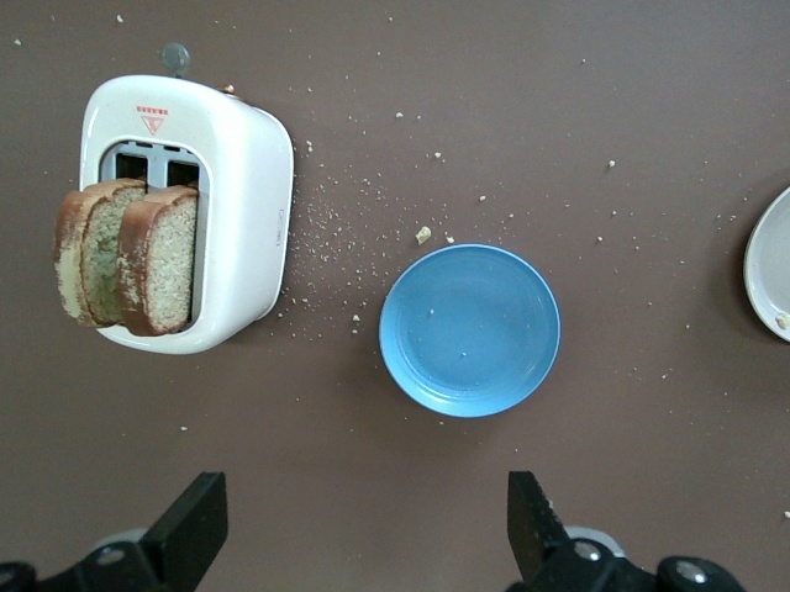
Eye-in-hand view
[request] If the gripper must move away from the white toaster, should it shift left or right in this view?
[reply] Right.
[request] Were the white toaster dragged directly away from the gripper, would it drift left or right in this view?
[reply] Left.
